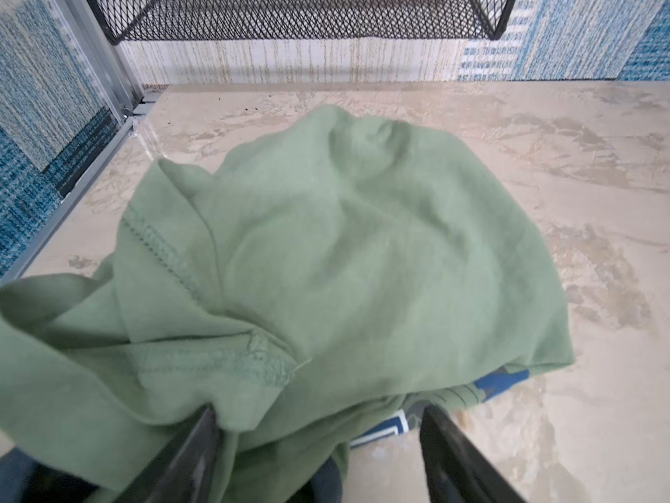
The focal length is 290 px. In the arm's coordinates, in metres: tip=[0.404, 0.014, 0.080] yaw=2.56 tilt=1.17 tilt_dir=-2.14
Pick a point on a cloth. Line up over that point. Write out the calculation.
Cloth: at (327, 279)
Spot straight below the gripper: (317, 433)
Gap right in the image ~ 0.005 m
Gap up in the image ~ 0.049 m
Image right, in the arm's axes = (cos(yaw), sin(yaw)) = (cos(2.56), sin(2.56)) = (-0.836, 0.549)
Image up, in the arm's axes = (-sin(yaw), cos(yaw)) = (-0.549, -0.836)
Move = gap right * image right + gap up * image up = 0.005 * (-0.836, 0.549) + 0.049 * (-0.549, -0.836) = (-0.031, -0.038) m
Target = tip + move = (0.404, 0.014) + (-0.031, -0.038) = (0.373, -0.024) m
Distance to move = sqrt((-0.031)**2 + (-0.038)**2) = 0.049 m
Already lined up (within 0.02 m)? 0.049 >= 0.02, so no
